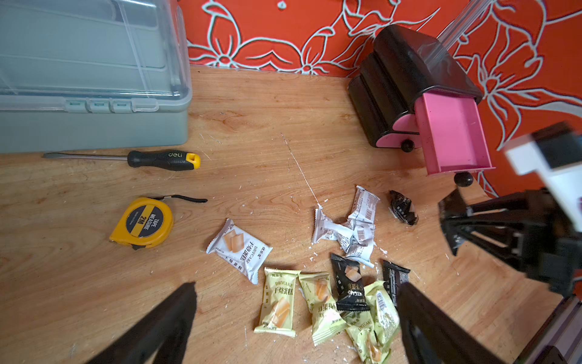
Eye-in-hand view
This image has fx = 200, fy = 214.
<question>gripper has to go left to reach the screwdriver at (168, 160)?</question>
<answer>Yes.</answer>
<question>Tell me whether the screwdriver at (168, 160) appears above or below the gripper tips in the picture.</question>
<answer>In the picture, the screwdriver at (168, 160) is above the gripper tips.</answer>
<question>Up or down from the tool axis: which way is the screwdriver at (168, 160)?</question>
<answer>In the gripper's own frame, the vertical direction toward the screwdriver at (168, 160) is down.</answer>
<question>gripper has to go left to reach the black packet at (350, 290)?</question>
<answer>No.</answer>
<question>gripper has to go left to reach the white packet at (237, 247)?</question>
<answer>Yes.</answer>
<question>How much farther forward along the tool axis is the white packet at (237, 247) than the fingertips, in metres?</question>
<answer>Close to 0.157 metres.</answer>
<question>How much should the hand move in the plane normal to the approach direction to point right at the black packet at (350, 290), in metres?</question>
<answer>Shift 0.085 metres to the right and 0.192 metres down.</answer>
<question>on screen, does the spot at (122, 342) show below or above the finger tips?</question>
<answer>The spot at (122, 342) appears below the finger tips in the picture.</answer>
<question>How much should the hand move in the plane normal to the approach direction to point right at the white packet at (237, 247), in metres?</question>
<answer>Aligning the claw with the white packet at (237, 247) in the gripper frame takes 0.081 metres to the left and 0.130 metres down.</answer>
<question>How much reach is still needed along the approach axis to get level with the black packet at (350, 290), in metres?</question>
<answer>Still 0.137 metres.</answer>
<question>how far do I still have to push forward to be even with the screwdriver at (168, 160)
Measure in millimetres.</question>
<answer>I'd say 230 millimetres.</answer>
